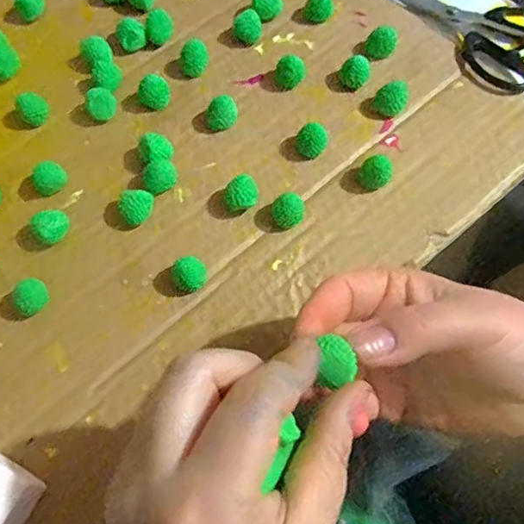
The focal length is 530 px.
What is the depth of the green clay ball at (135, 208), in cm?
30.9
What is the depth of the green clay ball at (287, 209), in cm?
30.5
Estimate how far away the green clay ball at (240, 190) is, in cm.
31.1
